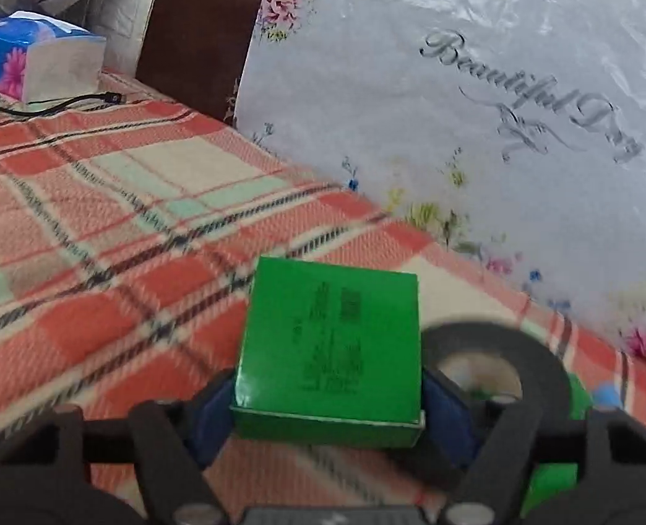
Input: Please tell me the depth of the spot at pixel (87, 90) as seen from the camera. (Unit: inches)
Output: 14.5 in
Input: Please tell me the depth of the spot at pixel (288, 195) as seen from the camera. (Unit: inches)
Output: 11.7 in
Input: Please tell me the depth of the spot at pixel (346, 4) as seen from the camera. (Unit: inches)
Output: 12.2 in
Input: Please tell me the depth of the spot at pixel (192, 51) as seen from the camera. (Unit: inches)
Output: 15.9 in
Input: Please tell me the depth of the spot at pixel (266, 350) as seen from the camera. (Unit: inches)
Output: 5.0 in
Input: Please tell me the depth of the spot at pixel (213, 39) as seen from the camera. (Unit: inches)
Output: 15.2 in
